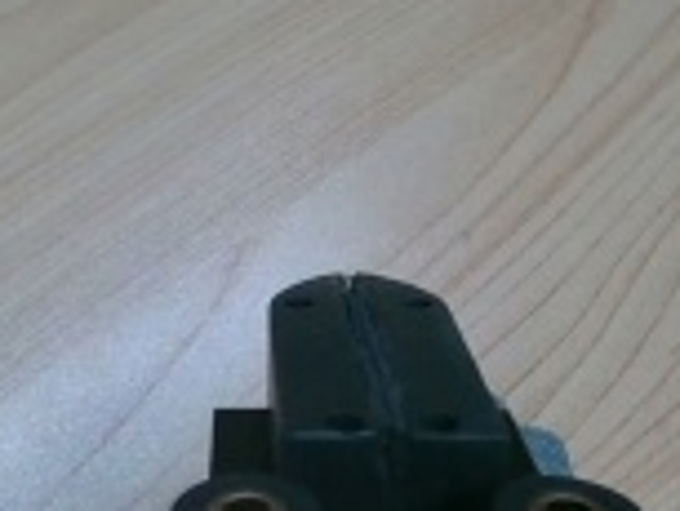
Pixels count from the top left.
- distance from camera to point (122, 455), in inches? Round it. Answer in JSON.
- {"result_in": 6}
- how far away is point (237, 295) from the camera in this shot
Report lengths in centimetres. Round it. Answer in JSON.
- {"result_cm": 17}
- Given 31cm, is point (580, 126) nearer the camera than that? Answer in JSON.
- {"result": true}
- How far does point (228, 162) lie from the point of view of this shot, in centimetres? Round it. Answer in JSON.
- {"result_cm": 18}
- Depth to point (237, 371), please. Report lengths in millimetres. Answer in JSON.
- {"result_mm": 158}
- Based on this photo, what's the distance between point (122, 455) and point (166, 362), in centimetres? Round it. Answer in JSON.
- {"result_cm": 2}
